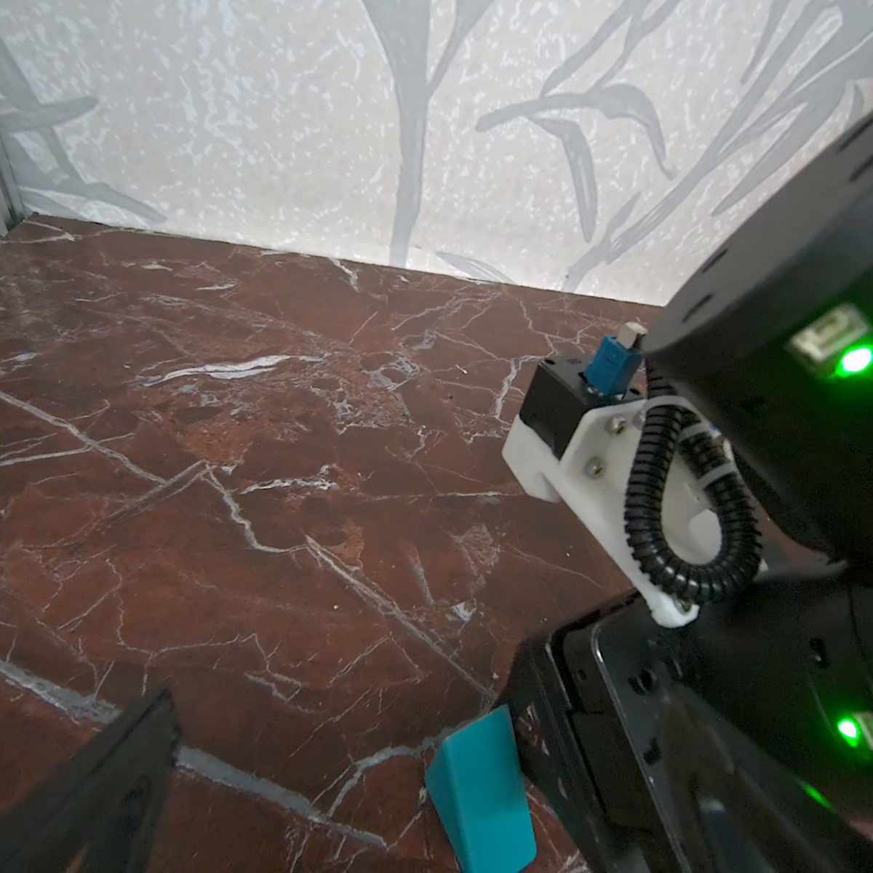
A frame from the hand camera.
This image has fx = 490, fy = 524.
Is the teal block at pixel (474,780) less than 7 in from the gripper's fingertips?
Yes
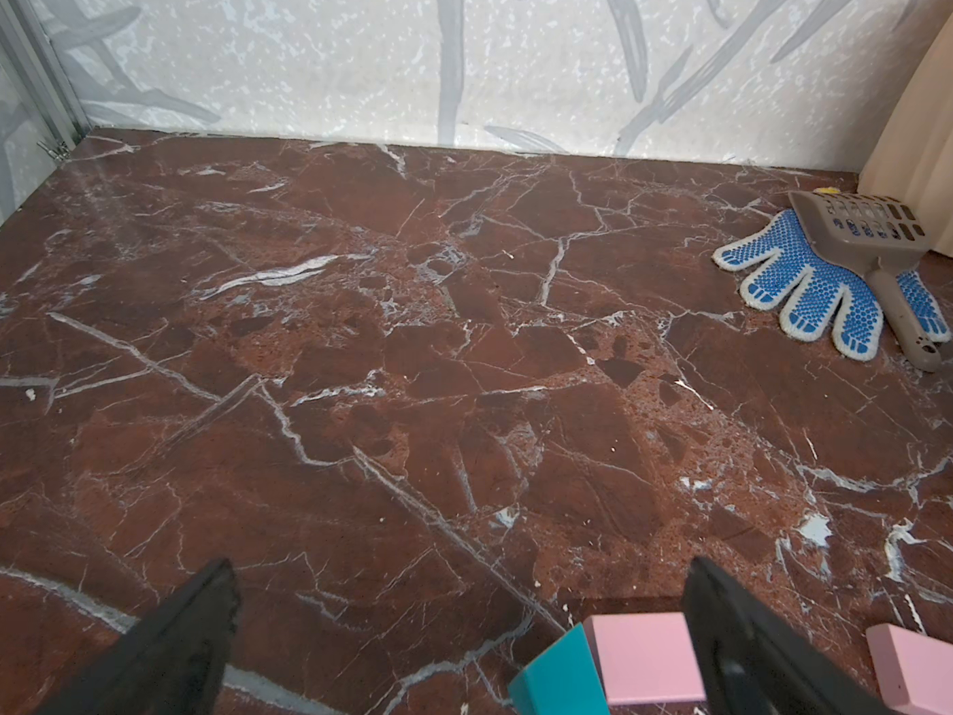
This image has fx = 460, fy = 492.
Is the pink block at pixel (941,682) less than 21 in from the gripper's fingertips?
Yes
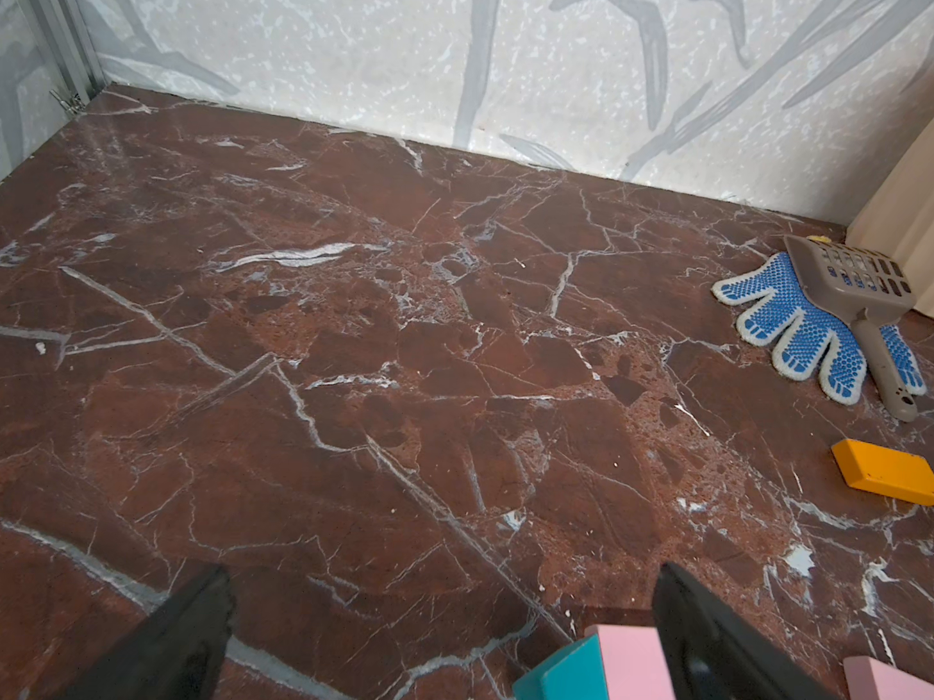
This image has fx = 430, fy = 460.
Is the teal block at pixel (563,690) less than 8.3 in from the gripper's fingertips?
Yes
